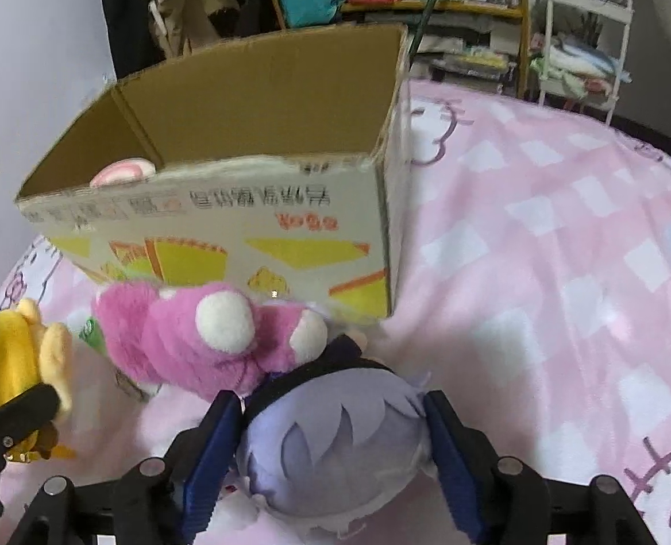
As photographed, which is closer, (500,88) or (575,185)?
(575,185)

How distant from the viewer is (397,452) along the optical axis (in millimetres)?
91

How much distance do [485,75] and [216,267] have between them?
3.162ft

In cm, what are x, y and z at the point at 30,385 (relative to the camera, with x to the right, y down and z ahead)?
(-14.1, 4.8, 11.2)

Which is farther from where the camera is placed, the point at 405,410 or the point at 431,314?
the point at 431,314

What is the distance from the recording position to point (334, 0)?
2.479 feet

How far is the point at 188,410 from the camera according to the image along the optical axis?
0.590ft

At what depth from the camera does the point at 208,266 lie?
180 mm

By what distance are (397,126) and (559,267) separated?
137 mm

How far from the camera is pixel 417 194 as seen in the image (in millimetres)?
247

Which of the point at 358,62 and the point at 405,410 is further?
the point at 358,62

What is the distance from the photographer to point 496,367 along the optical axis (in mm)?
164

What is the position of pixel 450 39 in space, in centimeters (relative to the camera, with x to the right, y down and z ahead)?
(32.0, -66.3, 80.6)

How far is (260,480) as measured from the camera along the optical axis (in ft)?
0.294

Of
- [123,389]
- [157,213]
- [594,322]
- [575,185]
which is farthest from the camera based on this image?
[575,185]

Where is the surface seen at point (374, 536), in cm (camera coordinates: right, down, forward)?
(1.9, 12.1, 13.0)

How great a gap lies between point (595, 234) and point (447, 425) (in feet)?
0.656

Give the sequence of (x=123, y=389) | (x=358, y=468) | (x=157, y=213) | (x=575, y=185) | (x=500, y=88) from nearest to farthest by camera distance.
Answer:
(x=358, y=468)
(x=157, y=213)
(x=123, y=389)
(x=575, y=185)
(x=500, y=88)

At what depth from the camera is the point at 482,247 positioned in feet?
0.682

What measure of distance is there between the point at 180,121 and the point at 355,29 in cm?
17.0

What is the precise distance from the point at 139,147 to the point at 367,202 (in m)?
0.272

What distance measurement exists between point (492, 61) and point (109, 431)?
3.513 feet

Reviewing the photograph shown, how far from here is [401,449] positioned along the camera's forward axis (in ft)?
0.300
